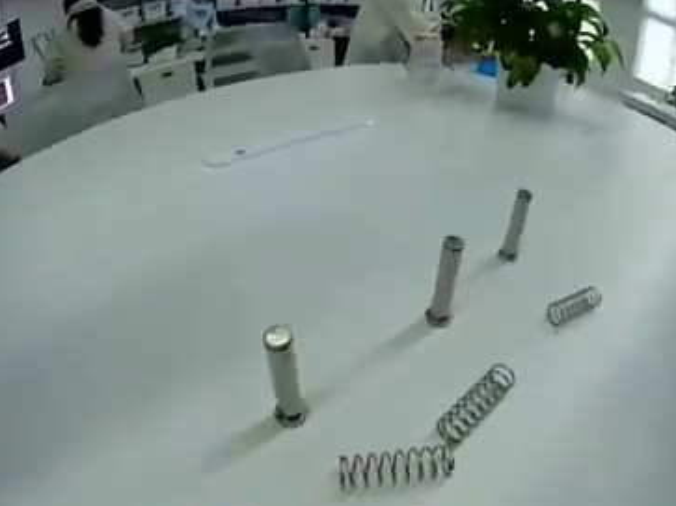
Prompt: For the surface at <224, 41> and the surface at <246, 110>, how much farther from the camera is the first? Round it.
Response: about 1.83 m

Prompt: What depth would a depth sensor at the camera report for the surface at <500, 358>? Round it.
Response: about 0.21 m

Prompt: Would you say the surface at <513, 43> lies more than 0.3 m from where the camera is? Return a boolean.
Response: true

